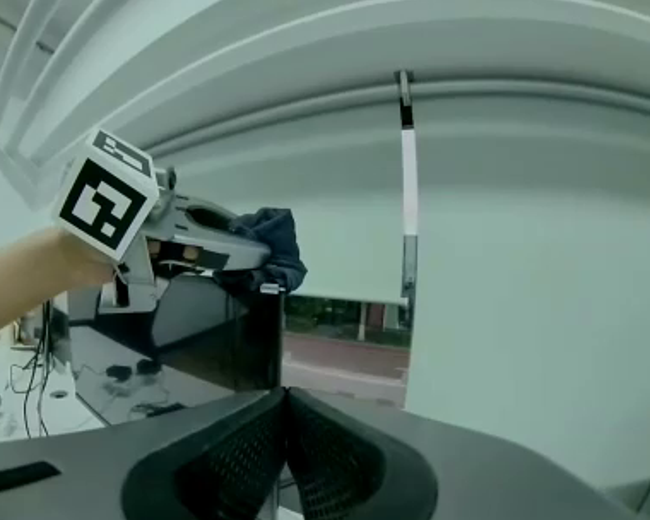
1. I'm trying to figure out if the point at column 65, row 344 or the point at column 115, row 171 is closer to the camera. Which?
The closer one is the point at column 115, row 171.
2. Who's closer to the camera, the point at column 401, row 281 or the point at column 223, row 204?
Going with the point at column 401, row 281.
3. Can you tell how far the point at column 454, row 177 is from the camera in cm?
About 61.8 cm from the camera.
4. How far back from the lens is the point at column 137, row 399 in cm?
About 34.7 cm from the camera.
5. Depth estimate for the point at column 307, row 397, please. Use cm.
Somewhere near 10.0 cm.
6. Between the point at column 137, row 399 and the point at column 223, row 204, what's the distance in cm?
I'd say 67.8 cm.
